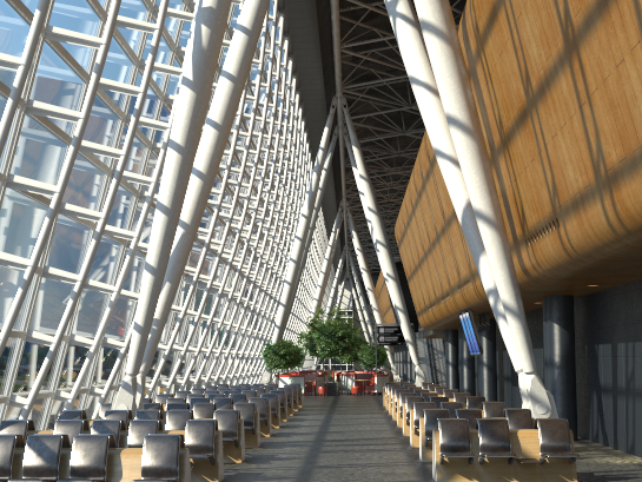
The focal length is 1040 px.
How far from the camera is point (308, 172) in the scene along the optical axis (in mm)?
61147

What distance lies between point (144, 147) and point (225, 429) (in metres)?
7.84

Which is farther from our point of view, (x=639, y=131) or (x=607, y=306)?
(x=607, y=306)

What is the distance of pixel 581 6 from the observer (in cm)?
1166

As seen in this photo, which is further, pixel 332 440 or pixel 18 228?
pixel 332 440

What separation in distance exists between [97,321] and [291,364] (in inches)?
1119

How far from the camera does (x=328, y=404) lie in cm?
3997

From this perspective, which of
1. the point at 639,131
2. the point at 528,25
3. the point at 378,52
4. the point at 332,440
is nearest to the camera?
the point at 639,131

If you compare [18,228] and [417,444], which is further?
[417,444]

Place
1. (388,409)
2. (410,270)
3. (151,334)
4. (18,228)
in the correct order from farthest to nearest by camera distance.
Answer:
(410,270), (388,409), (151,334), (18,228)

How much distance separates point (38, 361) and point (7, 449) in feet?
23.5

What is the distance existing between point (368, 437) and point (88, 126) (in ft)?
30.6

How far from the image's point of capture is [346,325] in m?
51.7

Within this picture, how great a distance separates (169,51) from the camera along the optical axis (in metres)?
22.9

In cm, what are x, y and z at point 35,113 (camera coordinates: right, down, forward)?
(-411, -184, 1482)

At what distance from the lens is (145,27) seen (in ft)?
58.1

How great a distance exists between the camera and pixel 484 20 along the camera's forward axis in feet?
55.0

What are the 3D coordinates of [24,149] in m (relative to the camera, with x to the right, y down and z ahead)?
(-4.45, -1.38, 15.37)

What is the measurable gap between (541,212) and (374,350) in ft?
147

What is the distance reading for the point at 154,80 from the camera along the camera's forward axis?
2225cm

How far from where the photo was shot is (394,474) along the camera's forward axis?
15436 millimetres

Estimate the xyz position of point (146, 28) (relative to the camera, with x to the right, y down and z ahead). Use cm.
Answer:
(-298, -361, 1772)

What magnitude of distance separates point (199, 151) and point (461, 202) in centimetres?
542
